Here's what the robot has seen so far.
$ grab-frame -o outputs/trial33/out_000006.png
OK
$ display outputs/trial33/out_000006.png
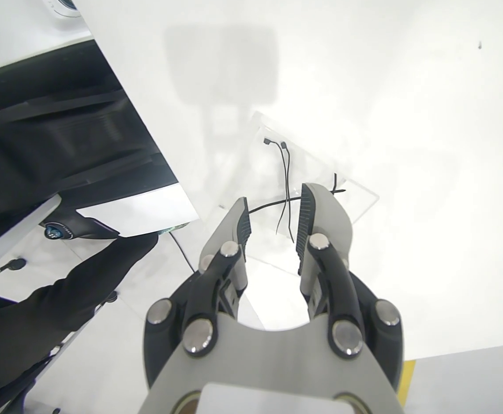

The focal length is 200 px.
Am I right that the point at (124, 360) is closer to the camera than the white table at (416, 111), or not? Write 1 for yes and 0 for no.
0
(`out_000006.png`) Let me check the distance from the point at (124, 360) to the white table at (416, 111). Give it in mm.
About 2321mm.
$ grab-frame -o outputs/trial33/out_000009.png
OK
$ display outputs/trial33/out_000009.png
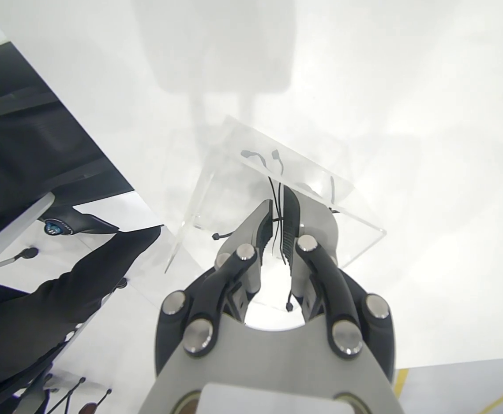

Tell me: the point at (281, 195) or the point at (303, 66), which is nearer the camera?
The point at (303, 66).
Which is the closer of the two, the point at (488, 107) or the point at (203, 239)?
The point at (488, 107).
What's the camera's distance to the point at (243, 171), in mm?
About 128mm.
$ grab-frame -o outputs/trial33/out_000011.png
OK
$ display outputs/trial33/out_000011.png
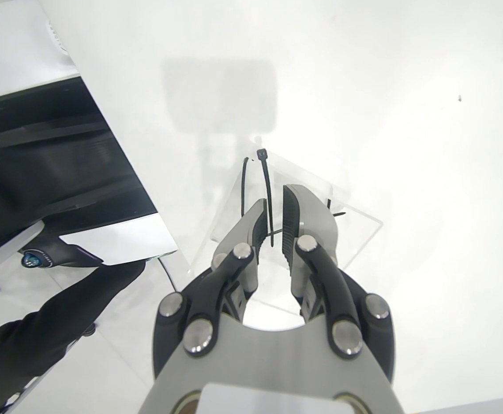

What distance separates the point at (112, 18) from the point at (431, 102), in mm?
About 201mm.
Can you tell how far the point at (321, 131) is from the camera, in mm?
About 130mm.
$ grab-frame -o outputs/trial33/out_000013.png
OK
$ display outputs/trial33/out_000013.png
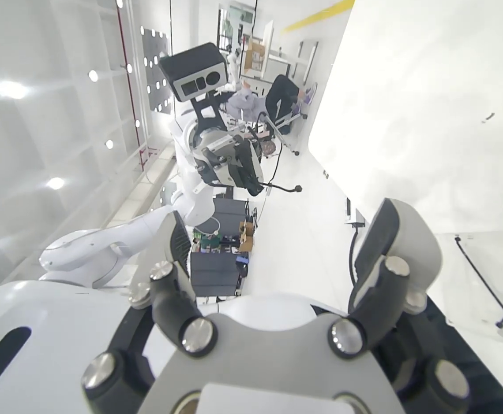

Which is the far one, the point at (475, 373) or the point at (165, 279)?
The point at (475, 373).
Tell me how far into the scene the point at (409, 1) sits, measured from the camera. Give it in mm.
About 288mm.
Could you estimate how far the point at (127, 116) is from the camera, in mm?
About 6043mm.
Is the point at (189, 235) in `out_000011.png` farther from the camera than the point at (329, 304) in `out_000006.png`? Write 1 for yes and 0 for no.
1
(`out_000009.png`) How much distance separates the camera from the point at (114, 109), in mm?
About 115mm.
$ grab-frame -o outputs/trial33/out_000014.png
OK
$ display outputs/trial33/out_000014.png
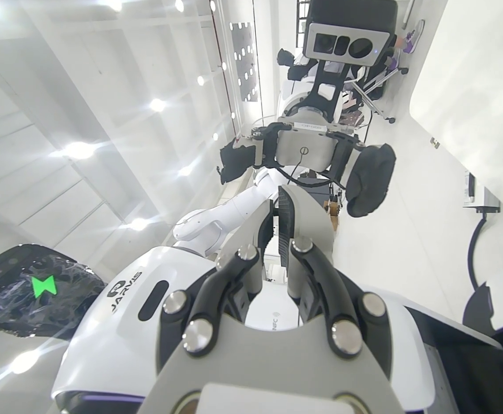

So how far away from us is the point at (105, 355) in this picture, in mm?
About 346mm.
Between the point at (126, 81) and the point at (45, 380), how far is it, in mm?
About 4676mm.
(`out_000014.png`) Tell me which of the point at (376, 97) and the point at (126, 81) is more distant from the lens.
The point at (126, 81).
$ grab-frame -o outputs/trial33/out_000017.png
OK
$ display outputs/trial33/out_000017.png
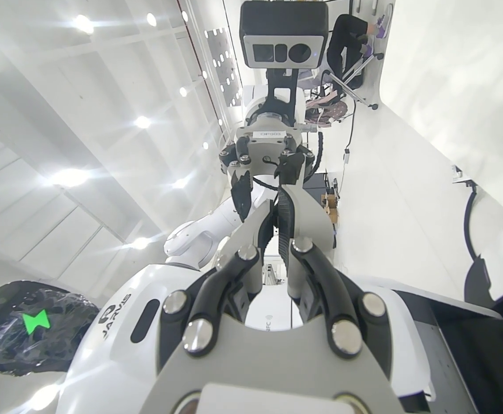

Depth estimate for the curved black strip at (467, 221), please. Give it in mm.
About 942mm.
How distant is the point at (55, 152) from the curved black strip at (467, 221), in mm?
About 4980mm.
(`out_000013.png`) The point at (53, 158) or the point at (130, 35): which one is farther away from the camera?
The point at (130, 35).
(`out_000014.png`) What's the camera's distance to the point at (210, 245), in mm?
About 601mm.
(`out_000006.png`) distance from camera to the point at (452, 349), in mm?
About 293mm.
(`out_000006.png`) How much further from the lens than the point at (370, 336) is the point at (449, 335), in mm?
About 212mm.
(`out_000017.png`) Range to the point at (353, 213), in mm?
About 3186mm.
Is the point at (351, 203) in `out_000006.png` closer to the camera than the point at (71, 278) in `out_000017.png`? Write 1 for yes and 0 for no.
1
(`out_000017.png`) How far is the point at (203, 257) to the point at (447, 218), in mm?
About 1465mm.
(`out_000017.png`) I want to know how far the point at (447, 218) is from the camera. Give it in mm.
About 1102mm.
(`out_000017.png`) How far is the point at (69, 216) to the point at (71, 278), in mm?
About 1011mm.
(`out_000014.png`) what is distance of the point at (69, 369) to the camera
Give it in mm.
About 355mm.
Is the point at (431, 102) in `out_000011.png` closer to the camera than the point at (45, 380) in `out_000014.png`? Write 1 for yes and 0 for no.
1
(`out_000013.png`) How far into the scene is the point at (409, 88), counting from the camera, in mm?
About 281mm.
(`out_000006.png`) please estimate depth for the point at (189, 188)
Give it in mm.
About 178mm.
